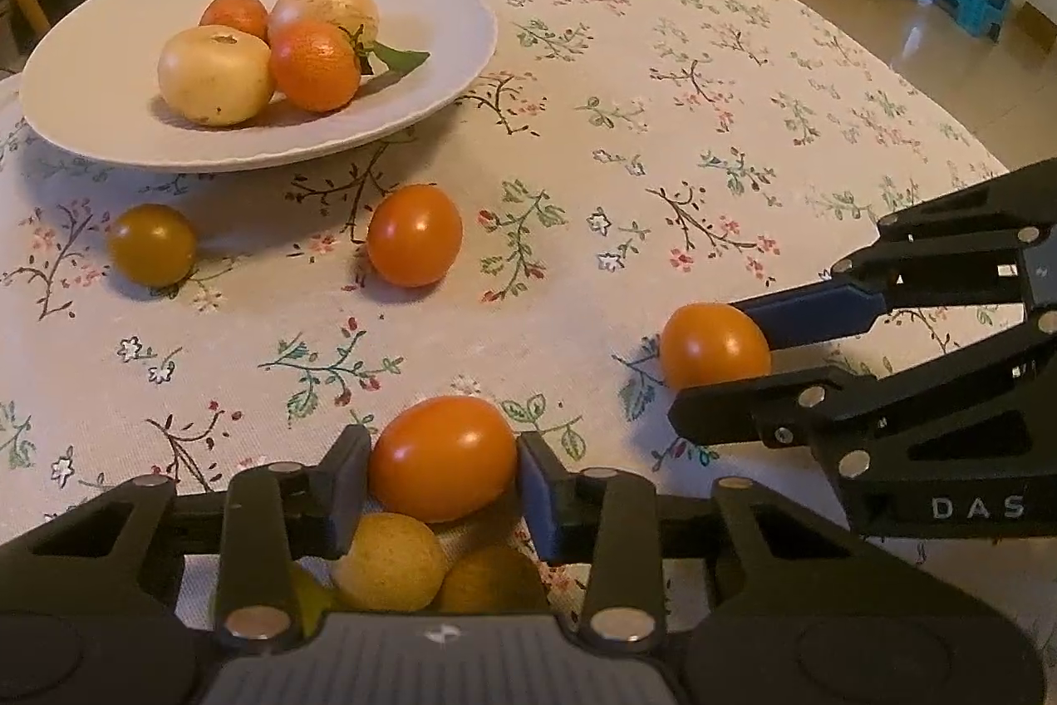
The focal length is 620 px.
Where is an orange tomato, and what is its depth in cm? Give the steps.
Pixel: (442, 457)
Endpoints: (443, 396), (443, 525)
Size in pixels = 525 - 396 = 129 px
Physical size ≈ 3.2 cm
Distance = focal length * physical size / size in pixels = 620 * 3.2 / 129 = 15.4 cm
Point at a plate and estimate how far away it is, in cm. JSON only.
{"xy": [79, 90], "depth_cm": 22.3}
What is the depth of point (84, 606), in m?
0.055
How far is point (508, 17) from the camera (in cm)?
32.7
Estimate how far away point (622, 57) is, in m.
0.309
